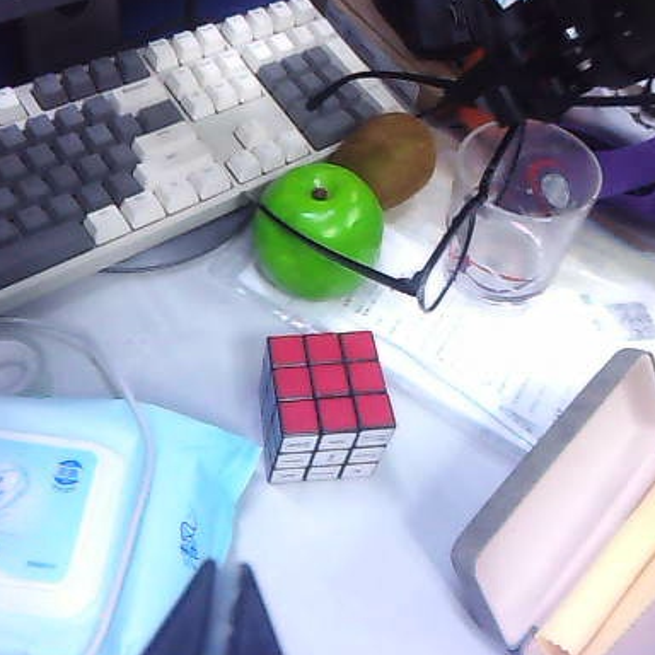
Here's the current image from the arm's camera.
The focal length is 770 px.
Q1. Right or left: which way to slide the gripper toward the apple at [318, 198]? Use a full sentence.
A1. From the hand's current position, the apple at [318, 198] is to the right.

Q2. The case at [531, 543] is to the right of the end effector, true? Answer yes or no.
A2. yes

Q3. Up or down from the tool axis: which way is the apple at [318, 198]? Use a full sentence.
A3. For pointing at the apple at [318, 198], the required vertical shift in the tool frame is down.

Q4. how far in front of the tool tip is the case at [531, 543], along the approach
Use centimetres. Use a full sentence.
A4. Looking down the gripper's axis, the fingertips are behind the case at [531, 543] by 21.8 centimetres.

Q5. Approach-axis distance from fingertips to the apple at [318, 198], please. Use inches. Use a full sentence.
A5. The forward offset of the apple at [318, 198] from the gripper's fingertips along the tool axis is 13.6 inches.

